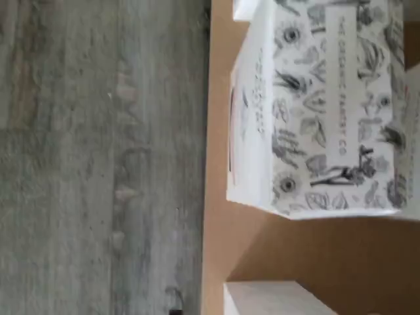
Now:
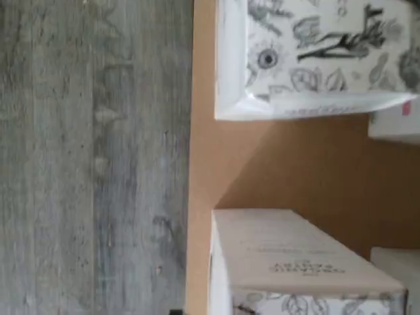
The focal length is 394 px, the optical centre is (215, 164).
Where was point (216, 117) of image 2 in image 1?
[227, 199]
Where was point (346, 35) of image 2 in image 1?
[346, 168]
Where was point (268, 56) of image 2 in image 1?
[288, 183]
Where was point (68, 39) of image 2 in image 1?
[94, 127]
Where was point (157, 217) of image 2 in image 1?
[169, 287]
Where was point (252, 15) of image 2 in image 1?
[276, 153]
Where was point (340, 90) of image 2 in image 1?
[344, 208]
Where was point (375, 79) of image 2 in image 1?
[369, 200]
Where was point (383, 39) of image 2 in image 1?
[374, 171]
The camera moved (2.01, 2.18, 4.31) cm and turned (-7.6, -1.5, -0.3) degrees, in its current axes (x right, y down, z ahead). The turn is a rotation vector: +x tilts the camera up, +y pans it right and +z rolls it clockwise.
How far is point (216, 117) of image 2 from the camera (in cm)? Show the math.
Same point in image 1: (227, 199)
Lens distortion: small
With the camera's turn undone = (227, 199) rotated by (7.6, 1.5, 0.3) degrees = (237, 147)
Shift in y = 147 - 117 = 30 px
Pixels from centre = 147 - 164 = -17 px
Depth = (focal length · move down - pixels from centre · move ahead) / shift = (394 · 2.18 - (-17) · 4.31) / 30 = (858.92 - (-73.27)) / 30 = 932.19 / 30 = 31.1 cm
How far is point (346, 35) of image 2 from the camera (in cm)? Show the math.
Same point in image 1: (346, 168)
Lens distortion: small
With the camera's turn undone = (346, 168) rotated by (7.6, 1.5, 0.3) degrees = (359, 116)
Shift in y = 116 - 35 = 81 px
Pixels from centre = 116 - 164 = -48 px
Depth = (focal length · move down - pixels from centre · move ahead) / shift = (394 · 2.18 - (-48) · 4.31) / 81 = (858.92 - (-206.88)) / 81 = 1065.8 / 81 = 13.2 cm
